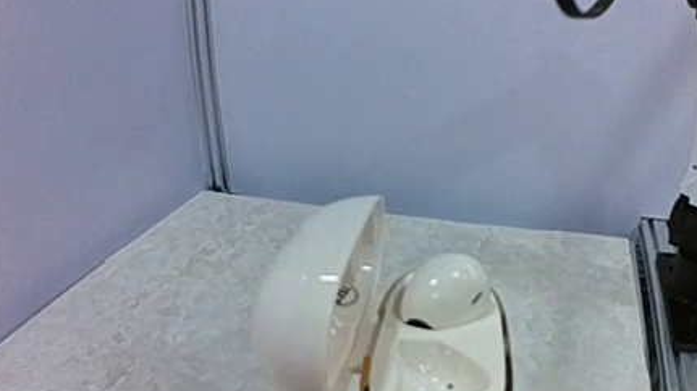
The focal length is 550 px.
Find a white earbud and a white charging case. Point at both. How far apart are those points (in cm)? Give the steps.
White earbud: at (448, 290), depth ≈ 8.0 cm
White charging case: at (434, 385), depth ≈ 7.1 cm
Difference across the image ≈ 1.2 cm
Depth difference = 8.0 - 7.1 = 0.9 cm
Straight-line distance = sqrt(difference across the image^2 + depth difference^2) = sqrt(1.2^2 + 0.9^2) = 1.5 cm
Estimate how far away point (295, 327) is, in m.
0.078
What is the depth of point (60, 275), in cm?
62.0
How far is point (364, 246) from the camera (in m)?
0.092
